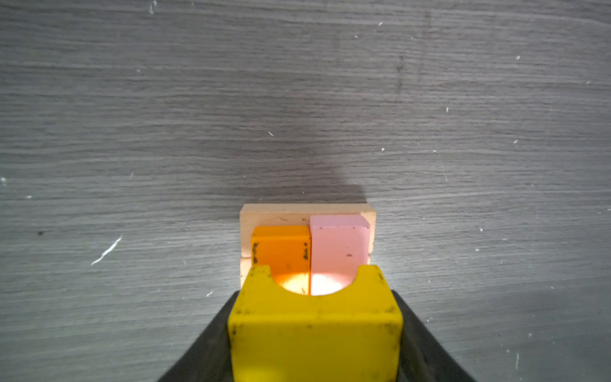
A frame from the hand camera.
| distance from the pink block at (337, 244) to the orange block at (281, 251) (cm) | 2.8 |
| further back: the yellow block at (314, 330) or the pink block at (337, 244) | pink block |
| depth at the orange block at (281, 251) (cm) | 10.3 |
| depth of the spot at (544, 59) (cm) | 12.9 |
